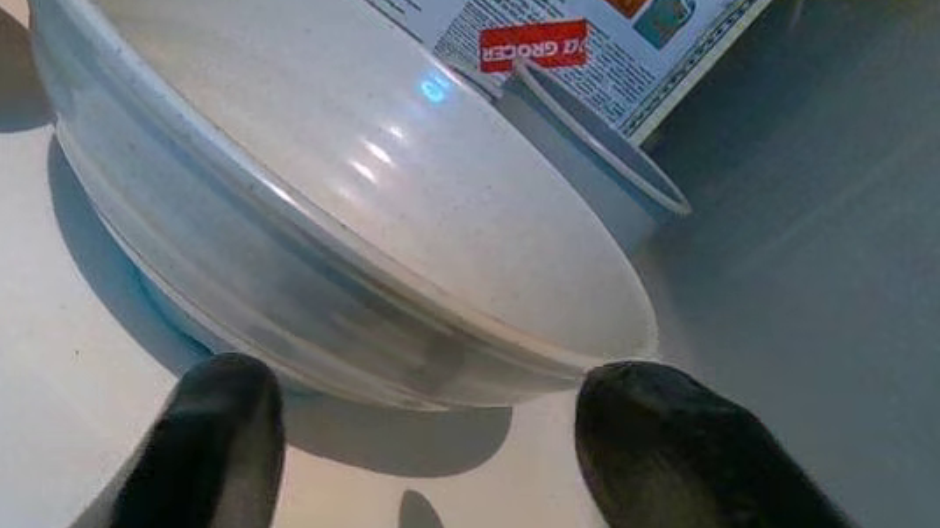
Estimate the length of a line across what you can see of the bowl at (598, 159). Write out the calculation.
Real span: about 7.4 cm
Opposite edges: (516, 68), (659, 227)
Span in pixels = sqrt((659 - 516)^2 + (227 - 68)^2) = 214 px
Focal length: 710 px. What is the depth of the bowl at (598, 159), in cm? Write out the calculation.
Depth = focal length * real span / span in pixels = 710 * 7.4 / 214 = 24.6 cm
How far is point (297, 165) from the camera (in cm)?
21.9
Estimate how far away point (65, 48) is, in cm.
10.0
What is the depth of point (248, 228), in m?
0.10
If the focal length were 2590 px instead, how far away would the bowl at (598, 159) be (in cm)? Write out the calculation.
Depth = focal length * real span / span in pixels = 2590 * 7.4 / 214 = 89.6 cm
